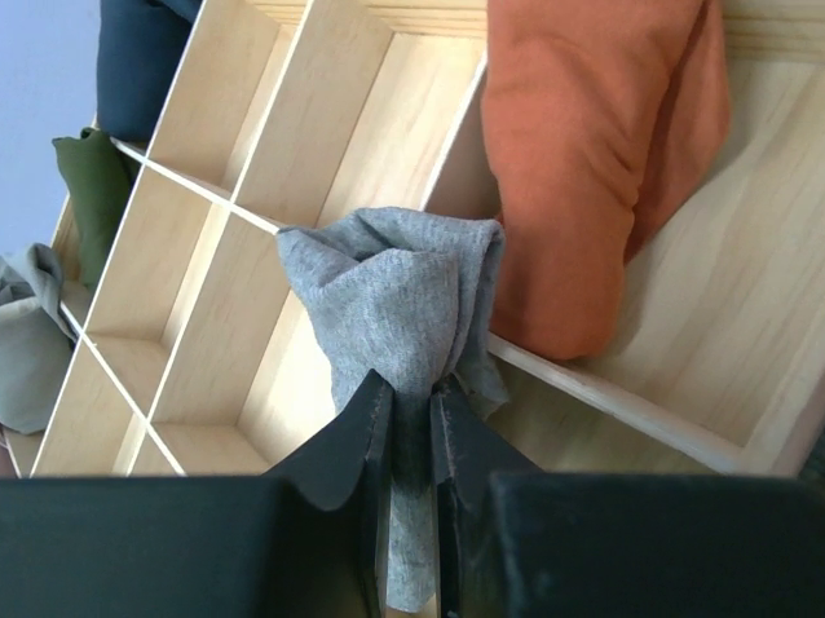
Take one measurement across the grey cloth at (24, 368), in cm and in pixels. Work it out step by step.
Physical span ≈ 12.2 cm
Edges: (1, 256), (37, 430)
Span in the image = sqrt((37 - 1)^2 + (430 - 256)^2) = 178 px
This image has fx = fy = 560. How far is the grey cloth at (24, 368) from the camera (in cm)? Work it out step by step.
Distance = focal length * physical span / span in the image = 560 * 12.2 / 178 = 38.4 cm
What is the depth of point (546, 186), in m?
0.14
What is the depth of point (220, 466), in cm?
24.7
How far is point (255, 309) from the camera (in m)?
0.27
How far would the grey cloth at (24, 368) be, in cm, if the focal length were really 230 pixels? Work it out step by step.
Distance = focal length * physical span / span in the image = 230 * 12.2 / 178 = 15.8 cm
